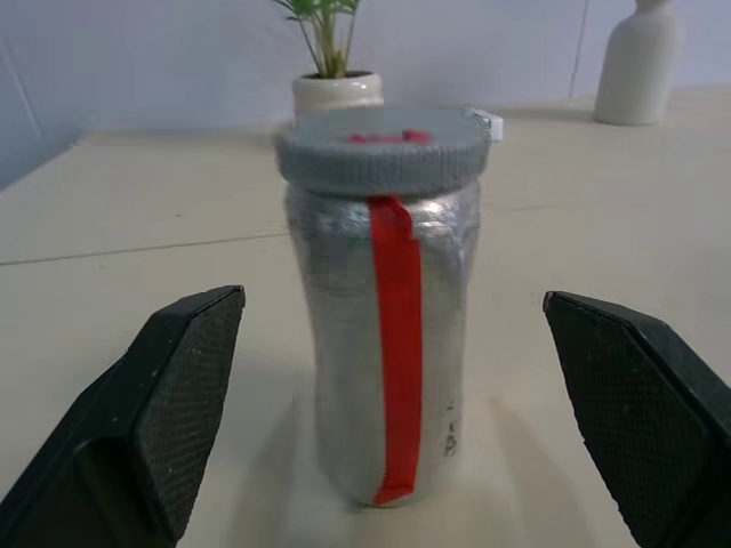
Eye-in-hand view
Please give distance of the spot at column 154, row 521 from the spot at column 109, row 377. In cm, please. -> 2.2
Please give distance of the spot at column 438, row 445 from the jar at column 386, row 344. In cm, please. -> 4.0
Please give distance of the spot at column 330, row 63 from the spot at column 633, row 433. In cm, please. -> 54.8
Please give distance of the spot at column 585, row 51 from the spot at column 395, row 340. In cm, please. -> 69.9
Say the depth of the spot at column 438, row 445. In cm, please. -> 11.9
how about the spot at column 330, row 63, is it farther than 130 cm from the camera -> No.
